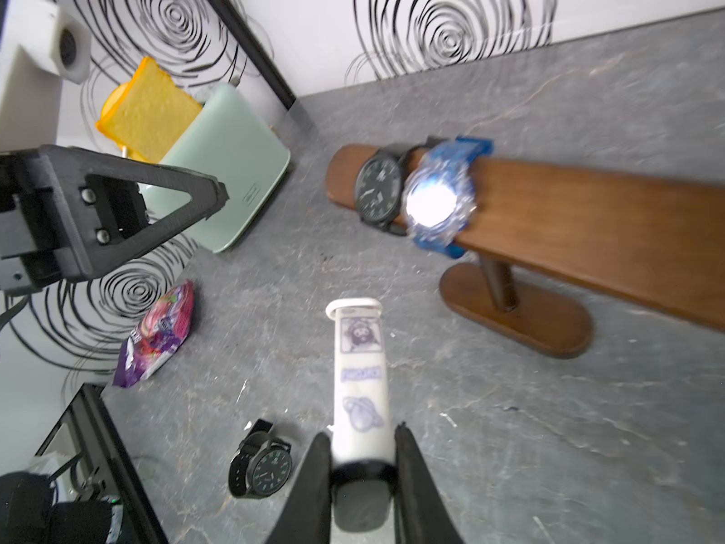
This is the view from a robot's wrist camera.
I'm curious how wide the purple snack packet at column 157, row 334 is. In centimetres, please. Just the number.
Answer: 7.2
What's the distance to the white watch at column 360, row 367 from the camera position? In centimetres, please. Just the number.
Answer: 8.6
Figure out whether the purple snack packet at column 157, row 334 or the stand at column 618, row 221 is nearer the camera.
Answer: stand
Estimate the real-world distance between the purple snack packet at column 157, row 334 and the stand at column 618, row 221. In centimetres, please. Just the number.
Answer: 56.3
